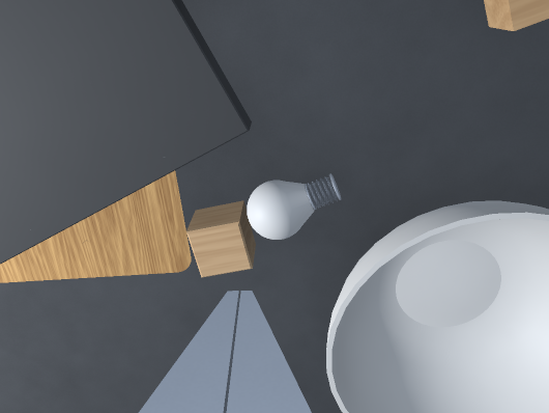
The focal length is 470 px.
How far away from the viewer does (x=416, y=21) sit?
0.837 feet

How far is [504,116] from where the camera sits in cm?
27.5

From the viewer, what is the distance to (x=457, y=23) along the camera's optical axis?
255 millimetres

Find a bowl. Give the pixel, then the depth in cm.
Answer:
[472,332], 33.1 cm

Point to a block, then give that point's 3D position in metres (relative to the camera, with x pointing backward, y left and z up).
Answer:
[222, 239], at (-0.277, 0.031, -0.019)

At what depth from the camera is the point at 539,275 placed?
30.3 centimetres

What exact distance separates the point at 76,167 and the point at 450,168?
22.2 centimetres

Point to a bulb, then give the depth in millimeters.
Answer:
[287,205], 267 millimeters

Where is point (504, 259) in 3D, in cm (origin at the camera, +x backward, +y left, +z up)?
(-30.8, -14.9, -3.4)

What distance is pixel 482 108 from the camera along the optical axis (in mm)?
274

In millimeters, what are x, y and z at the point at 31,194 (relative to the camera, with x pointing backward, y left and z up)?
(-281, 145, 7)

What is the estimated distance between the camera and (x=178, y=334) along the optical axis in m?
0.35

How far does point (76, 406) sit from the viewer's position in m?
0.38

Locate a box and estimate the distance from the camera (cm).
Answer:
(64,92), 25.5 cm

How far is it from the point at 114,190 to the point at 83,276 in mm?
86

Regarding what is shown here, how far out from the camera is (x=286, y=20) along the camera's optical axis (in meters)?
0.26

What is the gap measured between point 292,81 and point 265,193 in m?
0.07

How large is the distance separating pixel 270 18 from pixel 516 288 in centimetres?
23.3
